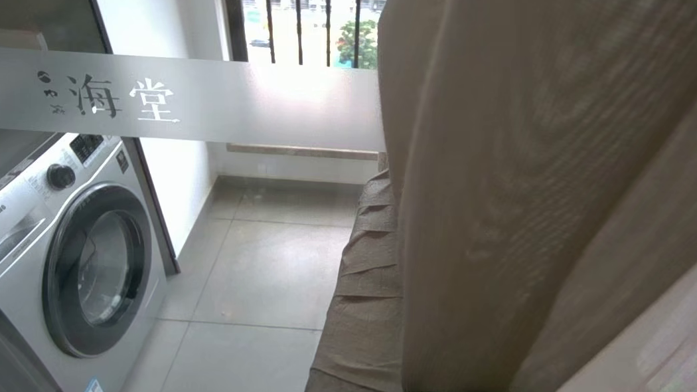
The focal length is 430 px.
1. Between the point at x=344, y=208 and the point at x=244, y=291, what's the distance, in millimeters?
They're about 620 mm apart.
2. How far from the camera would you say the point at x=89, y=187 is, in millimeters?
1112 mm or so.
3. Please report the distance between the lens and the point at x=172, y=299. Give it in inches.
It's about 64.4 in away.
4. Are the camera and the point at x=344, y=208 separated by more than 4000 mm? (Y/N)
N
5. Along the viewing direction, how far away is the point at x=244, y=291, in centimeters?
The point at x=244, y=291 sits about 168.3 cm away.
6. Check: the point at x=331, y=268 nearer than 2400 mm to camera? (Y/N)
Y
